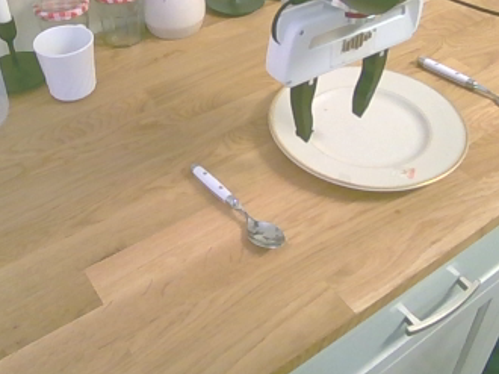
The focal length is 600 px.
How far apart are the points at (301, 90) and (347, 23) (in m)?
0.086
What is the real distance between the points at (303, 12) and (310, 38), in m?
0.028
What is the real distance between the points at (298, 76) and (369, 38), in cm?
9.8
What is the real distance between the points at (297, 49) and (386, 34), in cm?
12.9
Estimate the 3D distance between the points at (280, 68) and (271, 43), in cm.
2.8
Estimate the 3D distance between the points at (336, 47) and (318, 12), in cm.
5.3
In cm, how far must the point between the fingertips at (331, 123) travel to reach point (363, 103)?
4.5
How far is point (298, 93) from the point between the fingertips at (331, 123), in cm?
8.9
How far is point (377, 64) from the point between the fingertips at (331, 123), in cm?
8.9
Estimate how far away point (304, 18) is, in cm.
57.7
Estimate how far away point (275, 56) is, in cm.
59.7
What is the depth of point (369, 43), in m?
0.649
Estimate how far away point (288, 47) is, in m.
0.582
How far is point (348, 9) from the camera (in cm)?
58.4
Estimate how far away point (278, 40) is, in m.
0.588
